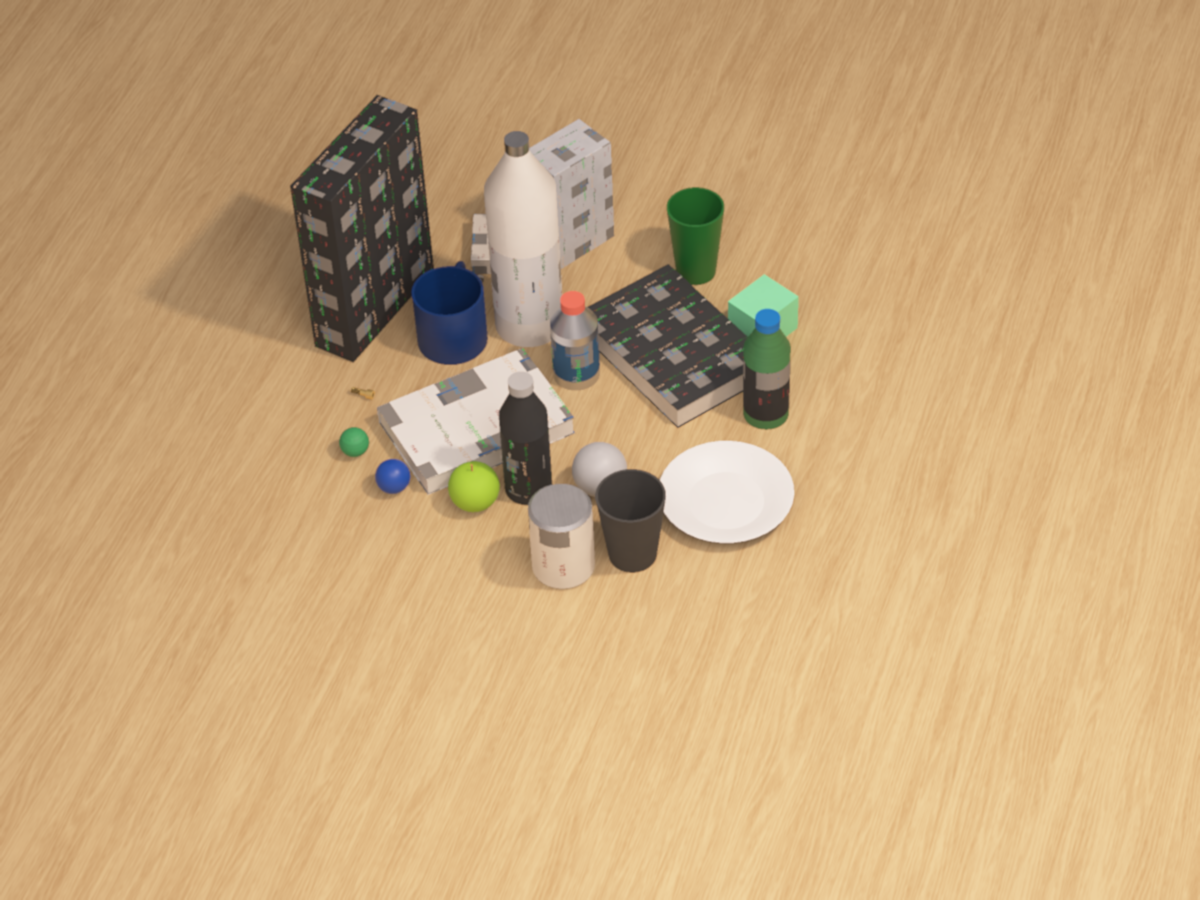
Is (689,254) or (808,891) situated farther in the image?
(689,254)

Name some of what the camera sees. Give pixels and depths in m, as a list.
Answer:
- cup [695,232]: 3.499 m

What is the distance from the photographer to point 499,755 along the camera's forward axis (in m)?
3.089

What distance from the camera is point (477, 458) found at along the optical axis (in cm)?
335.4

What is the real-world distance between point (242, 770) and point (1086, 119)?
4.919 feet

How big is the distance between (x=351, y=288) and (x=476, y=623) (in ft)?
1.582

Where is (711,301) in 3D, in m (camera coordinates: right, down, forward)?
(0.143, -0.191, 3.561)

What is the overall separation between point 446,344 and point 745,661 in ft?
1.972

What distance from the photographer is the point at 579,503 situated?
3190mm

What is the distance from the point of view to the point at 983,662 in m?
3.155

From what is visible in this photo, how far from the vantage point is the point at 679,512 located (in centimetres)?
330.6

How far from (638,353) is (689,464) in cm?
18.3

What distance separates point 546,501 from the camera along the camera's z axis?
3194 mm

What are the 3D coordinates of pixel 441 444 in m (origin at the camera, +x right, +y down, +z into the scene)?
(-0.193, -0.007, 3.370)

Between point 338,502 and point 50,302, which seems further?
point 50,302

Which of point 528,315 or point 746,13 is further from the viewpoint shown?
point 746,13

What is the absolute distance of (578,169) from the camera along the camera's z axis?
138.31 inches

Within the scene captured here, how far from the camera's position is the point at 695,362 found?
344.3 centimetres
